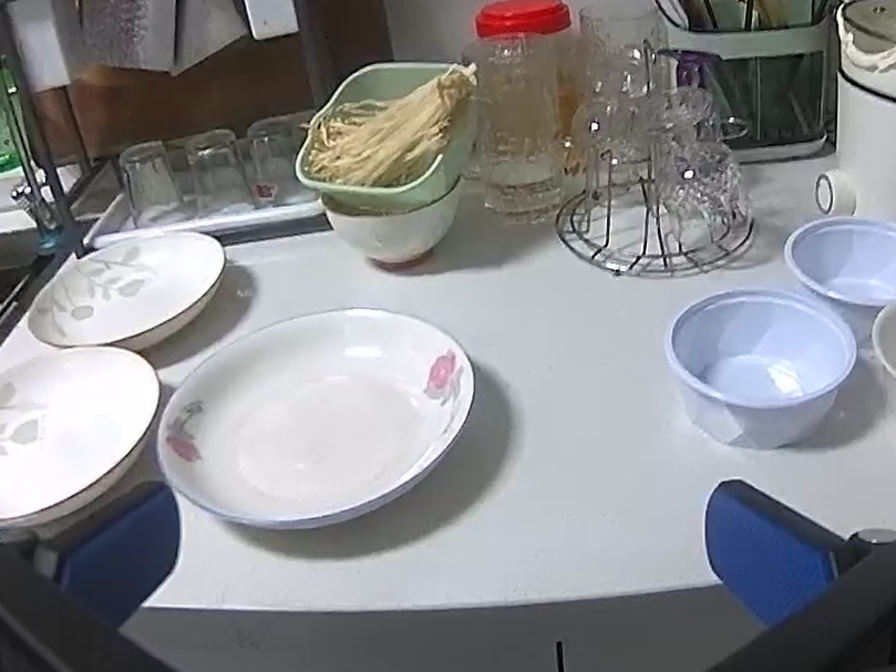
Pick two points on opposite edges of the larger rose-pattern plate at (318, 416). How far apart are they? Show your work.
Real size ≈ 20.1 cm
Opposite edges: (160, 459), (476, 380)
Size in the image = √((476 - 160)² + (459 - 380)²) = 326 px
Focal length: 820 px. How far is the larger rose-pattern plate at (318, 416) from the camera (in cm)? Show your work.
Distance from the camera = focal length · real size / size in the image = 820 · 20.1 / 326 = 50.6 cm
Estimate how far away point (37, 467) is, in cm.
52.3
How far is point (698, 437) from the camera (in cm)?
47.0
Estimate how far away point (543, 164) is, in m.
0.701
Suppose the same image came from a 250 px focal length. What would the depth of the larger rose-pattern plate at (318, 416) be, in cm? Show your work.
Distance from the camera = focal length · real size / size in the image = 250 · 20.1 / 326 = 15.4 cm
